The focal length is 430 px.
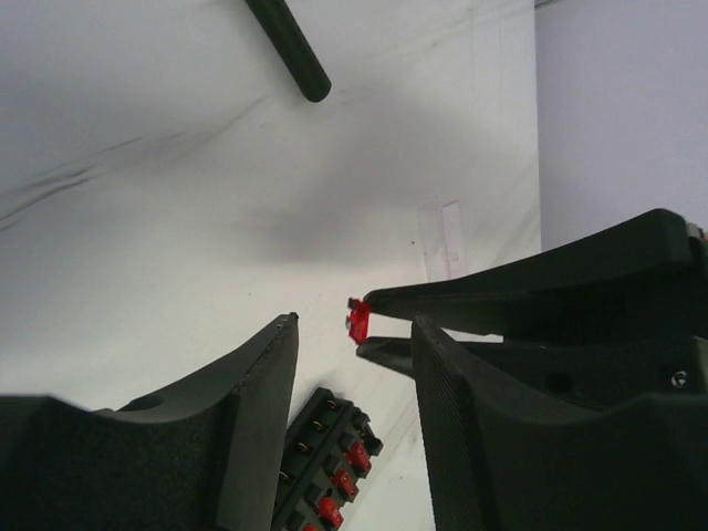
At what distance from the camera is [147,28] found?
0.180 metres

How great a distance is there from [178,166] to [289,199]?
6.7 centimetres

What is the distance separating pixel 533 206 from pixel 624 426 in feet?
2.151

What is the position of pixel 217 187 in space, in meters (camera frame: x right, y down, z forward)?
(-0.065, -0.038, 0.206)

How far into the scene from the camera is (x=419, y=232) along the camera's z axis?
1.186 ft

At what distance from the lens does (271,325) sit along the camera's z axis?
13.1cm

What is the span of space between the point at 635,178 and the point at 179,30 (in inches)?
26.38

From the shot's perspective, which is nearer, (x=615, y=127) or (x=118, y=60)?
(x=118, y=60)

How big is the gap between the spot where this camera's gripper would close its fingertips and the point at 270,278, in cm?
9.1

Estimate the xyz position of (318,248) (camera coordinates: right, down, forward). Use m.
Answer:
(-0.022, -0.012, 0.261)

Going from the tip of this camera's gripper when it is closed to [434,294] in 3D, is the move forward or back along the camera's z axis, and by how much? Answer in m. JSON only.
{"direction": "forward", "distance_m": 0.032}

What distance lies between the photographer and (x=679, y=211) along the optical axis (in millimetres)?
615

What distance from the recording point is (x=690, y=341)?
0.126 m

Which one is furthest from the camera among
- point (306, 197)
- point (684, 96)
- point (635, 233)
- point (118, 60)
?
point (684, 96)

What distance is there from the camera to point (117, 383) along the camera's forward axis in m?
0.169

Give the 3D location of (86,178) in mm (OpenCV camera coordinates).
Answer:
(-100, -33, 161)

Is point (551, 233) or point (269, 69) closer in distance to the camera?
point (269, 69)

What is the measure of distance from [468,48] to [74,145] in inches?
16.13

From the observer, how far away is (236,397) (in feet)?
0.259

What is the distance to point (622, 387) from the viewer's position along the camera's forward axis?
0.135 m

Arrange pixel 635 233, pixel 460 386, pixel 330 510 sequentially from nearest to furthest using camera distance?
pixel 460 386, pixel 635 233, pixel 330 510

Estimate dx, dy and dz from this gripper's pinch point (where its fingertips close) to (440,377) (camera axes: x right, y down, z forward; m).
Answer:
(0.026, 0.007, -0.053)

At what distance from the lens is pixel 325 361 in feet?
0.872

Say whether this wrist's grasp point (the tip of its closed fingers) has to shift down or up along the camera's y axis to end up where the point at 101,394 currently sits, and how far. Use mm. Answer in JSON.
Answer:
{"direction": "down", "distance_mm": 31}

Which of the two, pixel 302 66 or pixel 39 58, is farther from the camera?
pixel 302 66

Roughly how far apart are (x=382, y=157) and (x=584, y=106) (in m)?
0.517

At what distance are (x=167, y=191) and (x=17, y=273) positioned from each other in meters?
0.064
